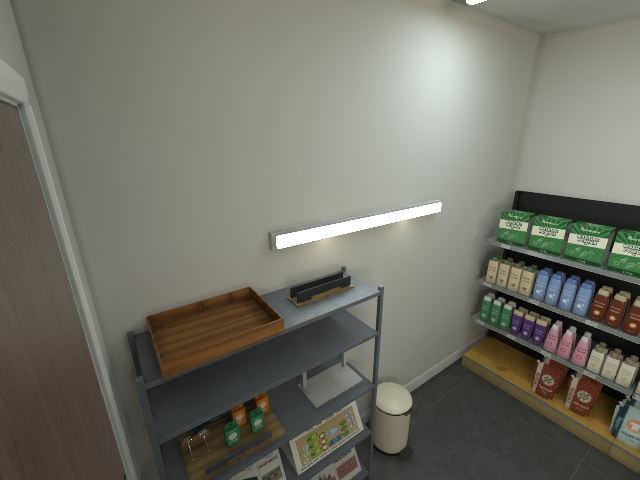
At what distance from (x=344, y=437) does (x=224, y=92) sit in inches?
67.76

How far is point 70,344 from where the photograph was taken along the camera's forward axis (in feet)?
1.828

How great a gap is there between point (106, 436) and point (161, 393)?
18.05 inches

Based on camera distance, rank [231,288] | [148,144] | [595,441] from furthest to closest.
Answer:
[595,441] → [231,288] → [148,144]

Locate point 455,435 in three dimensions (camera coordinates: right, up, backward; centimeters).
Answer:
(92.1, -132.9, -209.7)

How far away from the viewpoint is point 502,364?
2583mm

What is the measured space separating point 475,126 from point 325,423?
6.617ft

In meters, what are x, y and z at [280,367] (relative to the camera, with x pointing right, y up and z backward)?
(-0.162, -0.522, -1.262)

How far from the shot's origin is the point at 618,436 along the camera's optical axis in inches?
76.13

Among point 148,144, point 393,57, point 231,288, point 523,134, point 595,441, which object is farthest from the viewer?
point 523,134

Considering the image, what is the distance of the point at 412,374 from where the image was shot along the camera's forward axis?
2.420m

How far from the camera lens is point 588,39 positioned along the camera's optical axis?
2.024 metres

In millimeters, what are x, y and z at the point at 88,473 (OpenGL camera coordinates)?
(-356, -359, -474)

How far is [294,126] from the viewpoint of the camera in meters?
1.287

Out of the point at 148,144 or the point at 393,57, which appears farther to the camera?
the point at 393,57

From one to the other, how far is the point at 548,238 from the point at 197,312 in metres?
2.204

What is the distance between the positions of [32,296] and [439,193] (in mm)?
2002

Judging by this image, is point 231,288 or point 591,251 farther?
point 591,251

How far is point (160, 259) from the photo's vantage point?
1.120 m

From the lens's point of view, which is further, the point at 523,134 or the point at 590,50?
the point at 523,134

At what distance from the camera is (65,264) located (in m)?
0.677

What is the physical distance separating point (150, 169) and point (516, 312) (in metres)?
2.524

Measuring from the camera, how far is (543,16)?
6.046 feet
